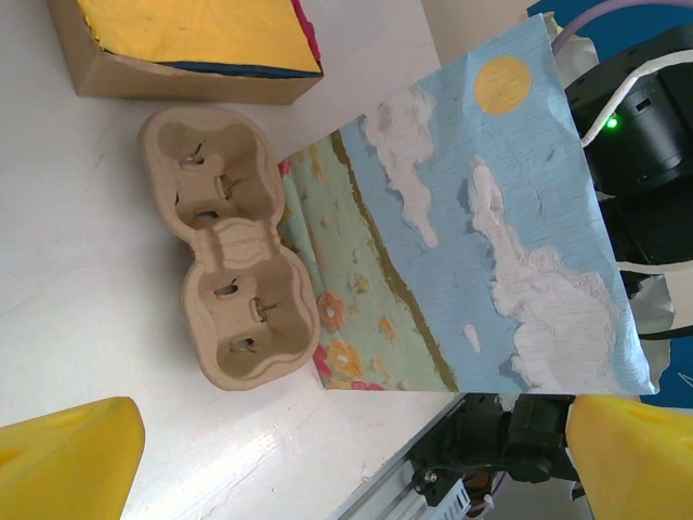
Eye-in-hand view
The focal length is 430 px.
which way should the gripper go, right or left, to line up with the empty carrier?
[A] right
[B] left
B
Are the parallel jaws to the left of the bag at pixel (487, 238)?
[A] No
[B] Yes
B
